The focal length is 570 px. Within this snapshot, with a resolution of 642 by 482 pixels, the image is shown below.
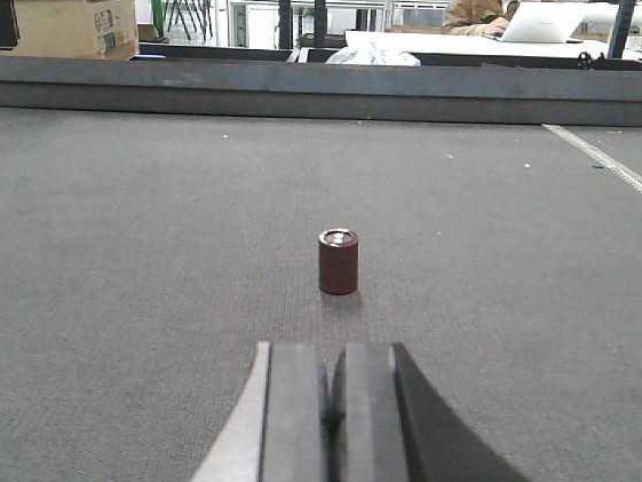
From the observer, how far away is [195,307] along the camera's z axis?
400 millimetres

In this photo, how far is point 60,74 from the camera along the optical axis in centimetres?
84.2

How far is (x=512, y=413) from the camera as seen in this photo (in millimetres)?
312

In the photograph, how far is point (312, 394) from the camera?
0.314 feet

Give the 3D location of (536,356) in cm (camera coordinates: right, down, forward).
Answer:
(13.6, 7.3, 35.8)

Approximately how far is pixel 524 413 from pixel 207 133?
0.591 meters

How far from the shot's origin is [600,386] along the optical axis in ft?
1.100

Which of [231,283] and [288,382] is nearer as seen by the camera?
[288,382]

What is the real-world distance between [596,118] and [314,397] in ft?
2.967

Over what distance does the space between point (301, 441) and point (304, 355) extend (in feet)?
0.068

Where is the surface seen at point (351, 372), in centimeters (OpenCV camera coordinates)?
(0.6, 2.3, 10.1)

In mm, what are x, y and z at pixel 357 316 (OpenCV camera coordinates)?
(25, 52, 393)

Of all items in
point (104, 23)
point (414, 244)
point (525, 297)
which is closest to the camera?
point (525, 297)

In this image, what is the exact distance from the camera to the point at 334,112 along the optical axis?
86.4 centimetres

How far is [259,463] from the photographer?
8.3cm

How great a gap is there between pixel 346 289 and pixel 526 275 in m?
0.151

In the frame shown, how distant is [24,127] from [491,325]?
0.680 meters

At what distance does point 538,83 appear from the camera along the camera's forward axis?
84.0 cm

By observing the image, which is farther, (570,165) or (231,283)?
(570,165)

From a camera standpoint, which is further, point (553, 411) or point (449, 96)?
point (449, 96)

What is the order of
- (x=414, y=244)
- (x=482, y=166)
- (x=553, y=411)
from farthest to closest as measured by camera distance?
(x=482, y=166) → (x=414, y=244) → (x=553, y=411)

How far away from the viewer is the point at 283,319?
1.270 feet
